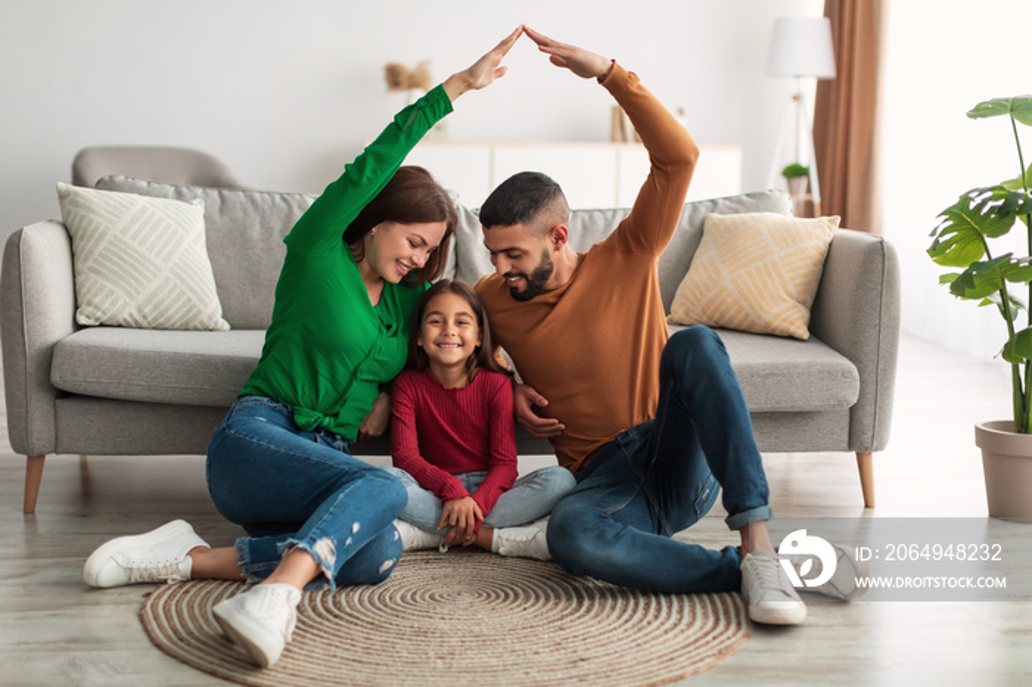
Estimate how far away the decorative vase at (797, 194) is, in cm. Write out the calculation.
Opposite edges: (797, 176), (801, 217)
True span ≈ 21.7 cm
Apparent span = √((801 - 797)² + (217 - 176)²) = 41 px
Focal length ≈ 1050 px
Distance from the camera = focal length × true span / apparent span = 1050 × 21.7 / 41 = 555.7 cm
